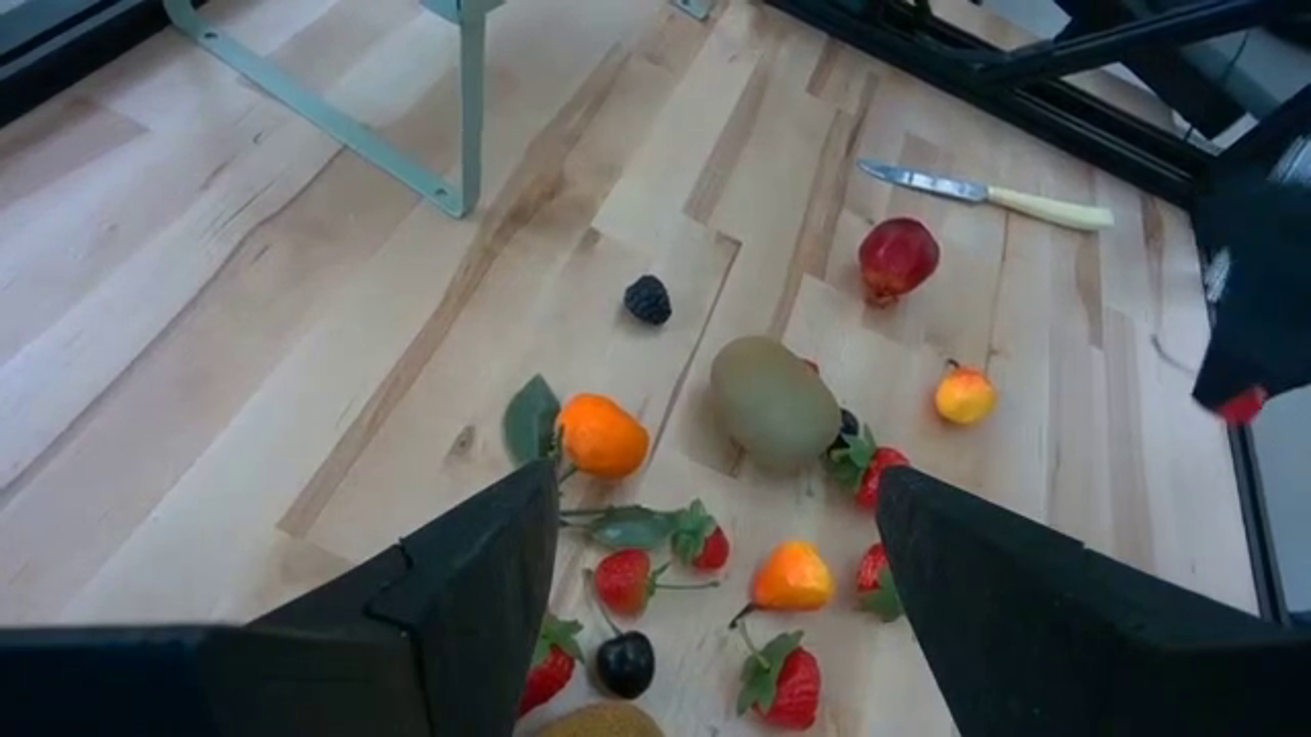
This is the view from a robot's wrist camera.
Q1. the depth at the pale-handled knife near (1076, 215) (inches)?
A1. 20.3 in.

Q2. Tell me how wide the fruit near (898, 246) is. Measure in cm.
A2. 4.7 cm.

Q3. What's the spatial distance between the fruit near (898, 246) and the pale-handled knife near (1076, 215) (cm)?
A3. 21.7 cm.

